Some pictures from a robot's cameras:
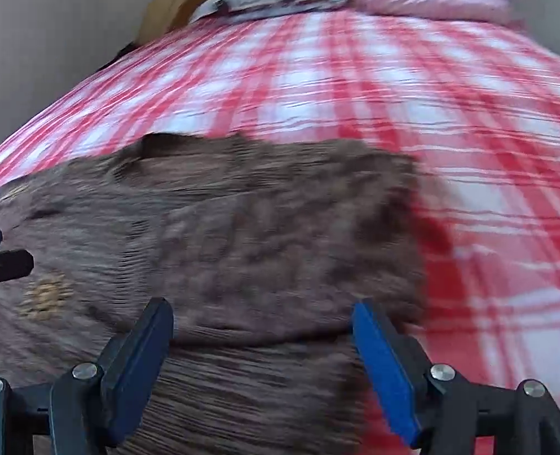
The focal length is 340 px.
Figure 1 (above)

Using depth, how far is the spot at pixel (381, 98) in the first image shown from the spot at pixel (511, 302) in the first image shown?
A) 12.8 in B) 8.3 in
A
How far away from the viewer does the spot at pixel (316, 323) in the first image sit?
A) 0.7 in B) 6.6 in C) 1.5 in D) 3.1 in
B
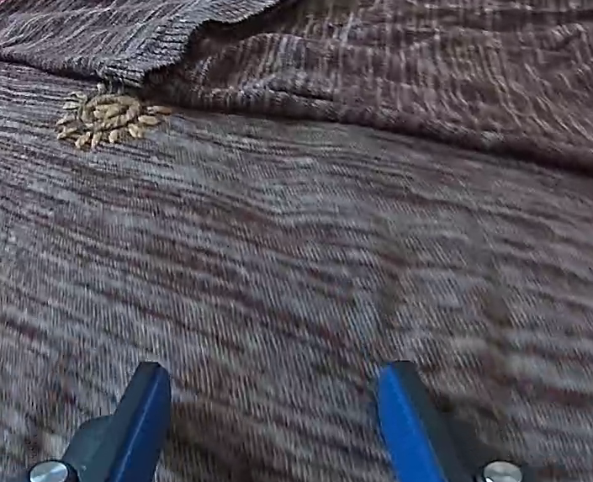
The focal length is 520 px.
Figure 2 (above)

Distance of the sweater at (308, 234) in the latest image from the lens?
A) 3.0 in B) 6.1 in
B
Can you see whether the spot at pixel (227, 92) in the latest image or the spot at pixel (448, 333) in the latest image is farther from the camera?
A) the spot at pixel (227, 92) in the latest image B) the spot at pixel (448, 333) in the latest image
A
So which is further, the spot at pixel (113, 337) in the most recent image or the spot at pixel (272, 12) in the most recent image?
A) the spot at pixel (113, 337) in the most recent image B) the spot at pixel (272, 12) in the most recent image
B
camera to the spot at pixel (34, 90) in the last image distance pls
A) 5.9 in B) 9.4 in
B
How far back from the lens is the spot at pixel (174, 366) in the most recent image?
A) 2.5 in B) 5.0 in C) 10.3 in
B
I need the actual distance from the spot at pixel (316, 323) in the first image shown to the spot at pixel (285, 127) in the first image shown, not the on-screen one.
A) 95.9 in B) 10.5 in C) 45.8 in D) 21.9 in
B
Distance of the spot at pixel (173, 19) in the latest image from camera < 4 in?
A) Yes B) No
B
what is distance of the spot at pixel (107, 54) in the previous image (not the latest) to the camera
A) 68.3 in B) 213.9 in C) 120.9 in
A
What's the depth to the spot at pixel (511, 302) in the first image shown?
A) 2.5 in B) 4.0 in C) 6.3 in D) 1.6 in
C
